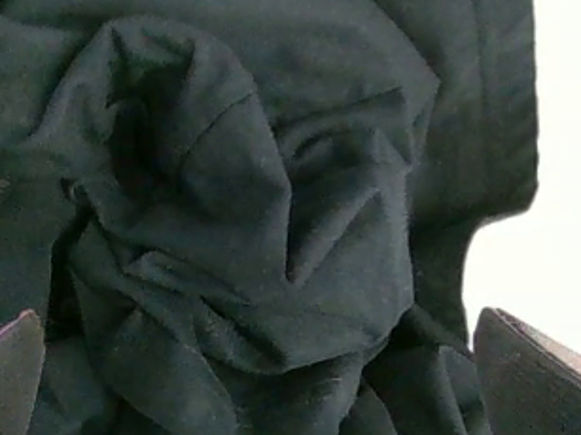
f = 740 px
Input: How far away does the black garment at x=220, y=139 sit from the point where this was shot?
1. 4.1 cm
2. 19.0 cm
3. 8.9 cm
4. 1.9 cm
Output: 2.
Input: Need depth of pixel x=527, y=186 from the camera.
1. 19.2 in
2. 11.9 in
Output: 2.
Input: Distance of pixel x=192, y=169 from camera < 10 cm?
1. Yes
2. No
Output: 2.
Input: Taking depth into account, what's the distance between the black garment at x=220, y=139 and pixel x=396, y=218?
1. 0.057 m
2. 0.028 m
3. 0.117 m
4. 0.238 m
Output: 1.
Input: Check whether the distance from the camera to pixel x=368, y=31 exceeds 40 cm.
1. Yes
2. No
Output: 2.
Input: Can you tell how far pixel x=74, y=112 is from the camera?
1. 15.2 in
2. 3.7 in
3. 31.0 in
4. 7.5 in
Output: 4.
